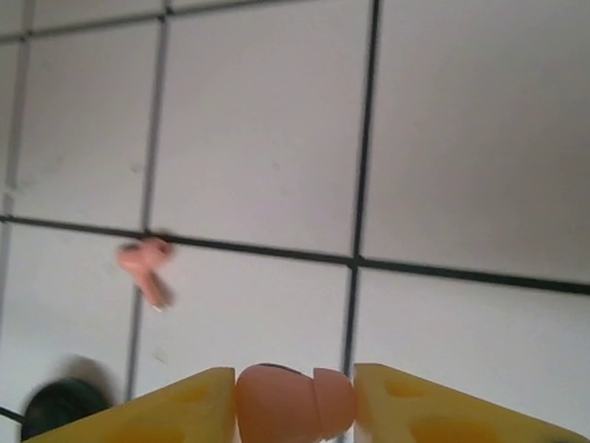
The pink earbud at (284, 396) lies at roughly 3.2 in from the camera.
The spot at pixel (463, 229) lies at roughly 6.6 in from the camera.
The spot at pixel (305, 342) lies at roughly 7.5 in from the camera.
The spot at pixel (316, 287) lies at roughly 7.5 in from the camera.
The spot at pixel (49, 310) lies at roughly 10.1 in from the camera.
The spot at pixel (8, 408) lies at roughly 10.5 in from the camera.
